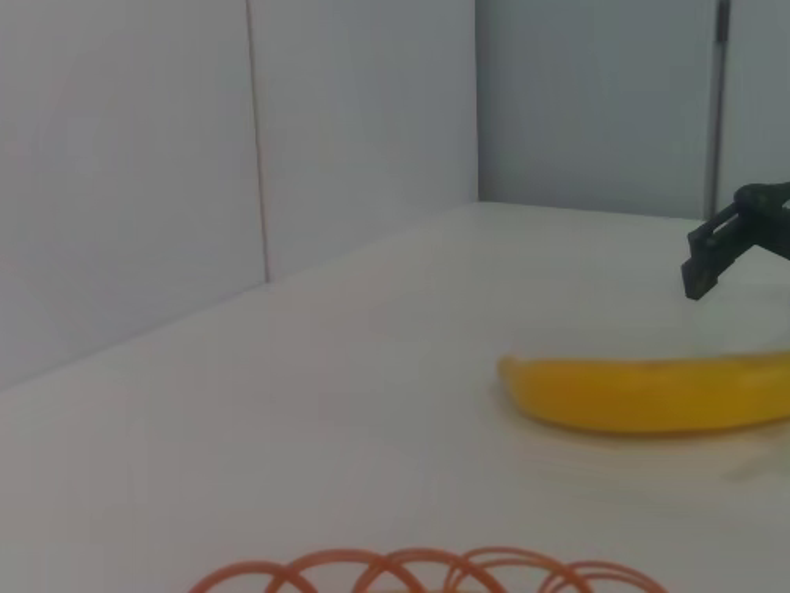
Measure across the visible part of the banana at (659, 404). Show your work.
Actual size ≈ 3.6 cm
Endpoints: (659, 362), (660, 432)
Size in the image = √((660 − 659)² + (432 − 362)²) = 70 px
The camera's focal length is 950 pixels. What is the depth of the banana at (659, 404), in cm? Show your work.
Distance = focal length × actual size / size in the image = 950 × 3.6 / 70 = 48.9 cm
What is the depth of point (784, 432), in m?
0.510
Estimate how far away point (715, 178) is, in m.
0.989
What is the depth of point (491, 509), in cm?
44.5
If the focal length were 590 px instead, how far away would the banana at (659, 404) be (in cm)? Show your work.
Distance = focal length × actual size / size in the image = 590 × 3.6 / 70 = 30.3 cm
